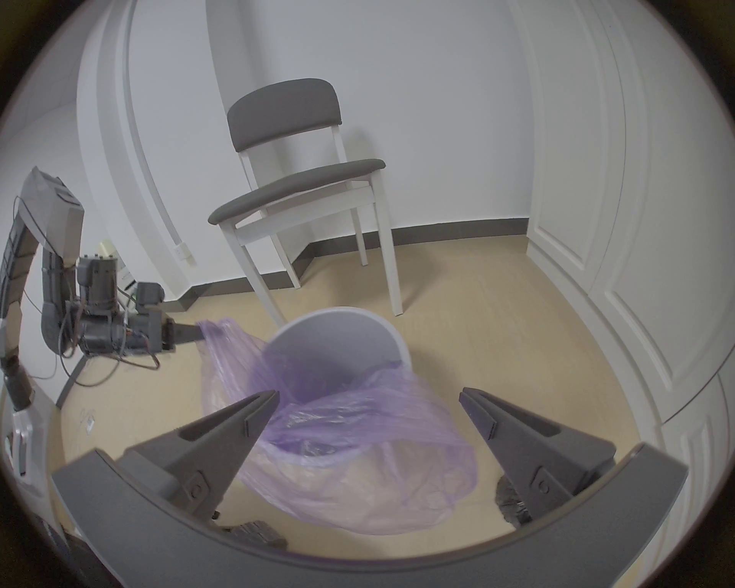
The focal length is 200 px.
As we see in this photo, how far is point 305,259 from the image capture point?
3.289ft

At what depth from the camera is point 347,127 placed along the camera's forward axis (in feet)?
2.264

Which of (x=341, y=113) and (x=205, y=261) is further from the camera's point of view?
(x=205, y=261)

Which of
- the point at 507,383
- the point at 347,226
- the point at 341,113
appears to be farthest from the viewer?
the point at 347,226

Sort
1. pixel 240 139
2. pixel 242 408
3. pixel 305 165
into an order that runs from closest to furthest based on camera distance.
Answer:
pixel 242 408, pixel 240 139, pixel 305 165

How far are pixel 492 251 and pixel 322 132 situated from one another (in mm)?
927

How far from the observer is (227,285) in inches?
37.26

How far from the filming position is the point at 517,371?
0.379 metres

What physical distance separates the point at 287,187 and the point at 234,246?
0.572 ft

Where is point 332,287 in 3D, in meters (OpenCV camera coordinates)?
(-0.142, -0.028, 0.821)

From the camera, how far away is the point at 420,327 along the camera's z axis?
1.841 ft

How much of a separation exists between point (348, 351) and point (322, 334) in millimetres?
56

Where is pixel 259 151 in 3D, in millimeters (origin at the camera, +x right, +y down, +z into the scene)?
(-425, -563, 618)

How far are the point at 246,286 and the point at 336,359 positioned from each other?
2.718 feet

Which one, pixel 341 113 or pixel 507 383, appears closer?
pixel 507 383

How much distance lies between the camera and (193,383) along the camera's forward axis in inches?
20.98

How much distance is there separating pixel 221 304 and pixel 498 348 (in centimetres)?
122.6

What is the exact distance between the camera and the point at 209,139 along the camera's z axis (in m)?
0.507

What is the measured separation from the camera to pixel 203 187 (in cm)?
63.0

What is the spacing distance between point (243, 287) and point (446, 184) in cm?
111.5

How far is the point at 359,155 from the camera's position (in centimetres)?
76.2

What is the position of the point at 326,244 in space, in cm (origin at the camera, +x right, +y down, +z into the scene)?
(-21.9, -26.7, 104.4)

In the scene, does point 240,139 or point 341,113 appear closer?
point 240,139
